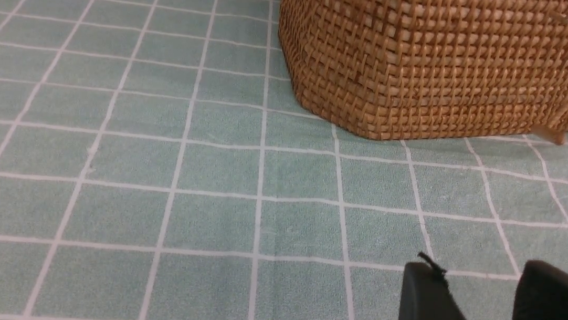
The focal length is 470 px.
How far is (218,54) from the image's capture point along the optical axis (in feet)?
1.190

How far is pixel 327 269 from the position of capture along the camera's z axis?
23.7 cm

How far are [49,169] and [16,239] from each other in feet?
0.154

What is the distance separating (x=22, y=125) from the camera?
11.01 inches

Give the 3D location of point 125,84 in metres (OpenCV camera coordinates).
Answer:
(-0.105, -0.050, 0.321)

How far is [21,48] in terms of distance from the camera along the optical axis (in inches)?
13.09

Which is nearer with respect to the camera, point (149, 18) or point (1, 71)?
point (1, 71)

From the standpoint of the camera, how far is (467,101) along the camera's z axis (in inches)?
12.04

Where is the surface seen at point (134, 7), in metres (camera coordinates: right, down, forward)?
(-0.121, -0.123, 0.394)

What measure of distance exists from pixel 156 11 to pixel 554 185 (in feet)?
1.066

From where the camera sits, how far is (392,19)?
0.855 feet

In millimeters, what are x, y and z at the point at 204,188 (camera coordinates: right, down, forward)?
(-44, 16, 264)

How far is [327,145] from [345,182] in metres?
0.032

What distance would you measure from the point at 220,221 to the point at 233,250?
0.064 ft

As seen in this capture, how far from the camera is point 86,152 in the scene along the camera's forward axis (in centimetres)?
27.1

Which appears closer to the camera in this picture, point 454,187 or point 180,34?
point 454,187

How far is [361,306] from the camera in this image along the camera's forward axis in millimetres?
224

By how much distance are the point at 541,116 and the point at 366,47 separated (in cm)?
14.9

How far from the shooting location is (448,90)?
0.971 ft

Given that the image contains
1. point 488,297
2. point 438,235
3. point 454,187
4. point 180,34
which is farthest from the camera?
point 180,34

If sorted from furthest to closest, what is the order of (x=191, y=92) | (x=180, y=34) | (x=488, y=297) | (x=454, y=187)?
(x=180, y=34) > (x=191, y=92) > (x=454, y=187) > (x=488, y=297)

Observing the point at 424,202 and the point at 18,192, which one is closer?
the point at 18,192

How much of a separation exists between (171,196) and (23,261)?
0.245 ft
